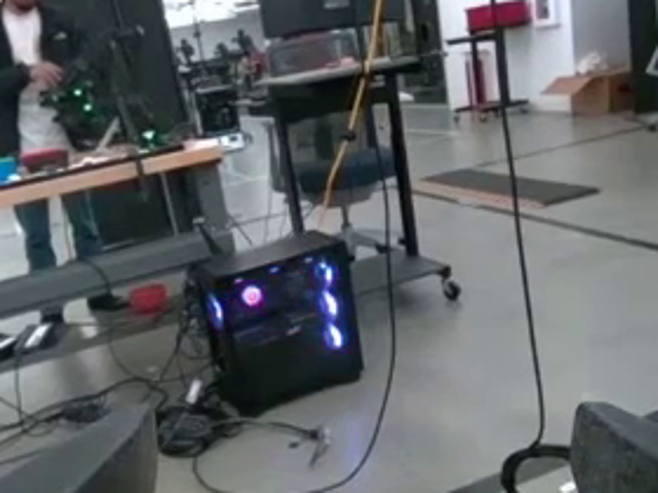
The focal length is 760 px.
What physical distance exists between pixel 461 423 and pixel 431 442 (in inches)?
4.52

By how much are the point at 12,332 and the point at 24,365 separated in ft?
1.253

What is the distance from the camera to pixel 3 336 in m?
2.766

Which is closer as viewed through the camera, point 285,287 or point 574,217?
point 285,287

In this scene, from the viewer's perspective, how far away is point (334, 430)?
2.069 meters

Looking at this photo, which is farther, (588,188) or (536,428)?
(588,188)

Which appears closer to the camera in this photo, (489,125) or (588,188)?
(588,188)

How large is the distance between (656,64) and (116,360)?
3657 millimetres

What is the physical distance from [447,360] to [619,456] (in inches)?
91.01

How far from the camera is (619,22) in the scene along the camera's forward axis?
5.085 m

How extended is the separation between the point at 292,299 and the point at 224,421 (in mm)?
415

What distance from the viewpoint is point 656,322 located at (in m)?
2.355

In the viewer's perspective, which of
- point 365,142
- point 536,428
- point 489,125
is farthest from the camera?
point 489,125

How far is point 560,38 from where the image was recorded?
5.077 meters

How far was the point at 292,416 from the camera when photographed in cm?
218.3

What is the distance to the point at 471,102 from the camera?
528.5 cm

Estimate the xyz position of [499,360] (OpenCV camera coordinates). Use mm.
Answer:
(510, 346, 2303)

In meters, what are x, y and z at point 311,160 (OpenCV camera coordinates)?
(-0.066, -0.298, 2.704)

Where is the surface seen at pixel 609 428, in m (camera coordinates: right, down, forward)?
(0.035, 0.023, 0.096)

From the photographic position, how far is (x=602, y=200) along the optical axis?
3.619m

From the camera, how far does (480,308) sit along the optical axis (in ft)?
8.864

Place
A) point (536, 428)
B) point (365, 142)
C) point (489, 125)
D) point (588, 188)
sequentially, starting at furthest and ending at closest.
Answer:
point (489, 125) > point (588, 188) > point (365, 142) > point (536, 428)

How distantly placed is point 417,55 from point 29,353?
164.4 centimetres
